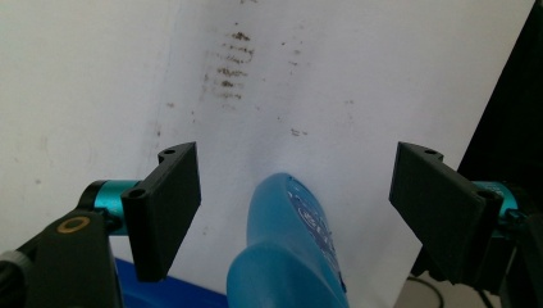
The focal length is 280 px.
Measured from the camera, the blue bottle at (x=291, y=250) is 0.145 m away.
Measured from the camera, the point at (x=291, y=161) is 0.280 m away.
Measured from the camera, the point at (x=391, y=295) is 0.303 m away.
Measured from the camera, the point at (x=162, y=128) is 0.281 m away.
Measured from the camera, the point at (x=409, y=275) is 0.324 m away.
Measured from the camera, the point at (x=328, y=104) is 0.267 m away.
The depth of the point at (x=0, y=112) is 0.287 m.
